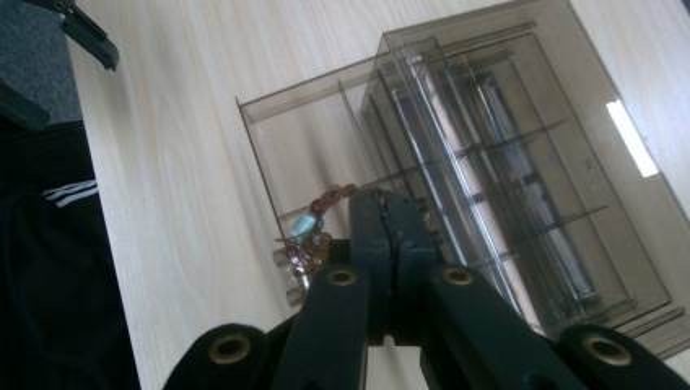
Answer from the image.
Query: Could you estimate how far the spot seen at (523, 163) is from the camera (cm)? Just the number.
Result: 30.6
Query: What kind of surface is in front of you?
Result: It is a pale table top with a light wood grain.
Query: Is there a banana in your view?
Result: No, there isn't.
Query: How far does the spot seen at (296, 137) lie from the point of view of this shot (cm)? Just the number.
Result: 30.5
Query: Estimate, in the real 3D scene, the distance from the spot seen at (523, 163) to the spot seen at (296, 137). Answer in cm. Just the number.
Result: 19.7
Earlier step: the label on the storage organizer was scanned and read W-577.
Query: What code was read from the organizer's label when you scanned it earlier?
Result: W-577
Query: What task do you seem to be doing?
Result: Handling beaded jewelry at a clear organizer
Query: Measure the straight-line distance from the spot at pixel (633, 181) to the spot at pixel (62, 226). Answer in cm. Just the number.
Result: 49.1
